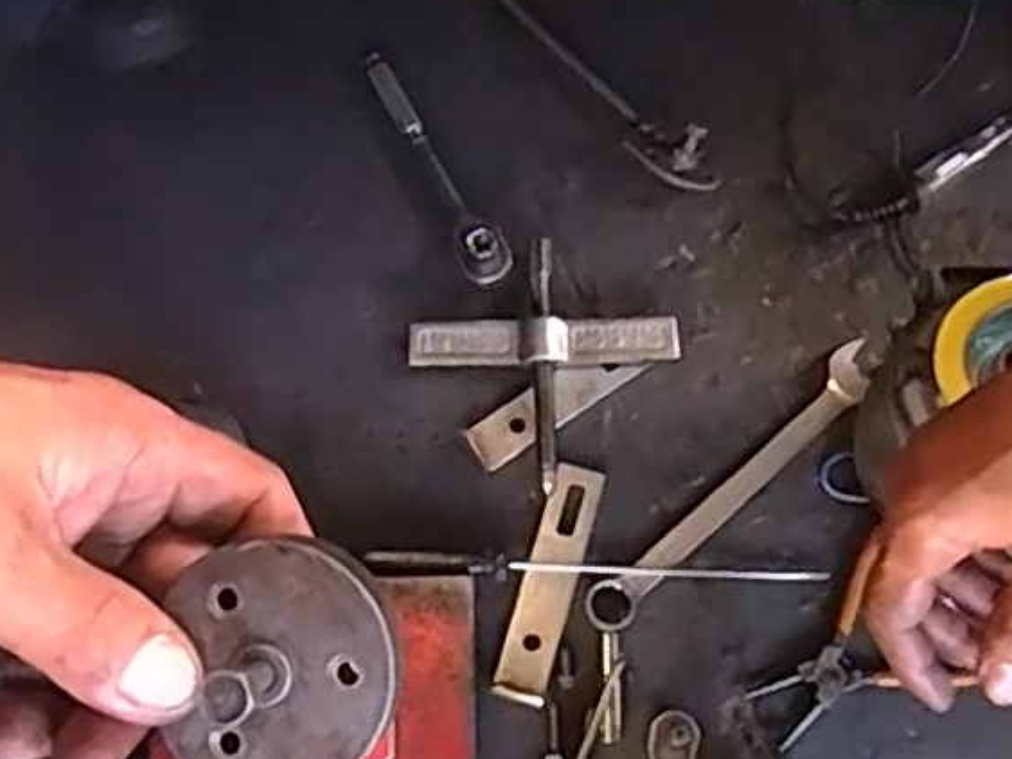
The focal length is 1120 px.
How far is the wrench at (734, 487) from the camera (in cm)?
71.9
